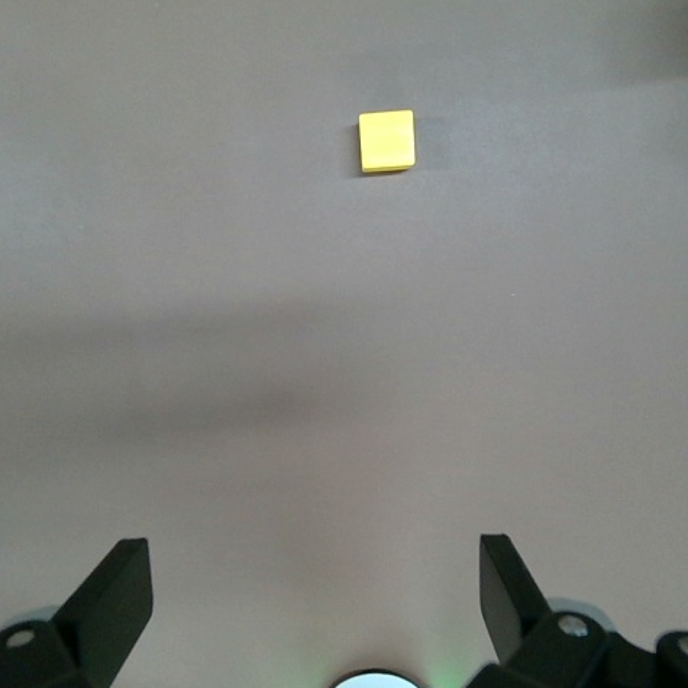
<question>If I want the jaws centered on the yellow block seen at (386, 131) vertically in the wrist view, how far up or down do I go?</question>
<answer>up by 21.1 cm</answer>
<question>Looking at the gripper, is the yellow block seen at (386, 131) off to its left or its right?</question>
<answer>right</answer>
<question>What advance is still needed to bring the fingertips level with the yellow block seen at (386, 131)?</question>
<answer>~37.1 cm</answer>
